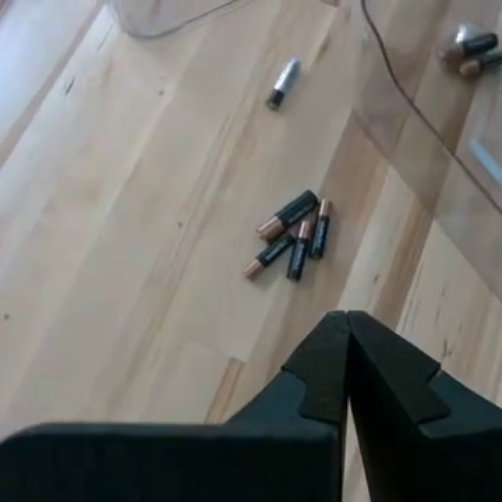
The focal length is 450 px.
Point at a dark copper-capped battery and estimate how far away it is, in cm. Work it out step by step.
Location: (268, 257)
Edge pixels: (247, 278), (290, 234)
Span in the image = sqrt((290 - 247)**2 + (278 - 234)**2) = 62 px
Physical span ~ 4.5 cm
Depth = focal length * physical span / span in the image = 450 * 4.5 / 62 = 32.7 cm
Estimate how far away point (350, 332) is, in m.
0.091
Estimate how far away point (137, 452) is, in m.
0.034
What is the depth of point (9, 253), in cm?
32.3
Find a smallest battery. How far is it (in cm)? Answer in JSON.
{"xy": [289, 75], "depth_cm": 36.4}
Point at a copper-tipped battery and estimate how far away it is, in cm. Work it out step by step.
Location: (299, 208)
Edge pixels: (260, 237), (314, 195)
Span in the image = sqrt((314 - 260)**2 + (237 - 195)**2) = 68 px
Physical span ~ 5.1 cm
Depth = focal length * physical span / span in the image = 450 * 5.1 / 68 = 33.8 cm
